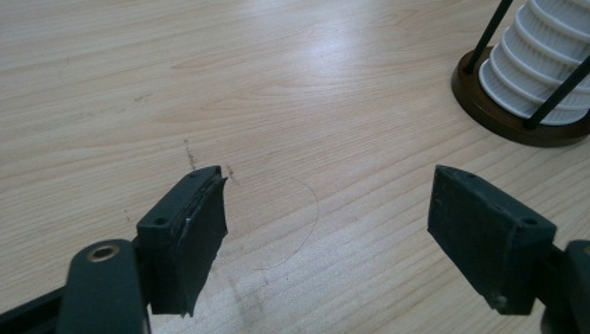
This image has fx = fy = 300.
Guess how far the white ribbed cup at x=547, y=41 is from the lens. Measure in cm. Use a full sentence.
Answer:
Seen from the camera, the white ribbed cup at x=547, y=41 lies at a depth of 18.1 centimeters.
